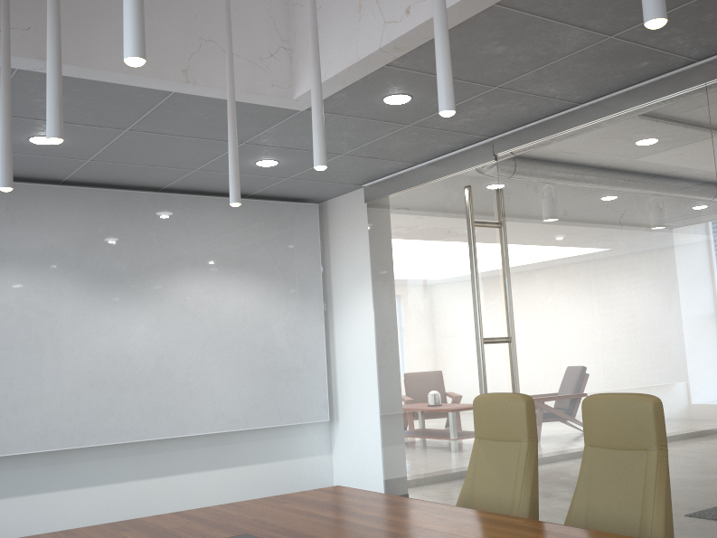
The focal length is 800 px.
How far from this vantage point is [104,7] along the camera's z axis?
16.2ft

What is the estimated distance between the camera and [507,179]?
22.7ft

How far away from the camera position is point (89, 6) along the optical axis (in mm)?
4896

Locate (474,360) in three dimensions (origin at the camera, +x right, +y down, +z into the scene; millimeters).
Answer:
(1043, 823, 7246)

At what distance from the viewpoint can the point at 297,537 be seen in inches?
136

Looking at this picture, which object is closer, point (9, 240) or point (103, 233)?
point (9, 240)

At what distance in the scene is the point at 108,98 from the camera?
5442 mm

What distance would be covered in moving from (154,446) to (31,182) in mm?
2852

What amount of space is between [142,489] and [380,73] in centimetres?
491

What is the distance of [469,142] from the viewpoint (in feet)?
23.5

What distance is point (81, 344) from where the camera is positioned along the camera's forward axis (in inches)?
297

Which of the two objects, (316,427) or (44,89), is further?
(316,427)

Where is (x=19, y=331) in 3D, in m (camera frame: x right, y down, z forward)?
(-3.07, 0.56, 7.25)

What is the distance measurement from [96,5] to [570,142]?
3.66 m

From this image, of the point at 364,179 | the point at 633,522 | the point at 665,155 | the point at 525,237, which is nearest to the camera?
the point at 633,522

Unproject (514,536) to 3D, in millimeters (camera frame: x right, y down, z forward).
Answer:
(627, 1079, 3255)

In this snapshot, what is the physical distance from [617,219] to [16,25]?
4281 mm

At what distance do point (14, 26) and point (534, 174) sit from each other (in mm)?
4078

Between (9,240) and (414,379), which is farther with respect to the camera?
(414,379)

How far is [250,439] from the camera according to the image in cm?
865

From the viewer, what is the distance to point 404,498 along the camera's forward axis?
14.0 feet

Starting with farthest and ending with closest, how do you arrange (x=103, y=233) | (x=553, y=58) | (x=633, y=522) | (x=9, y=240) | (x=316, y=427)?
(x=316, y=427) → (x=103, y=233) → (x=9, y=240) → (x=553, y=58) → (x=633, y=522)

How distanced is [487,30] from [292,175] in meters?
3.68
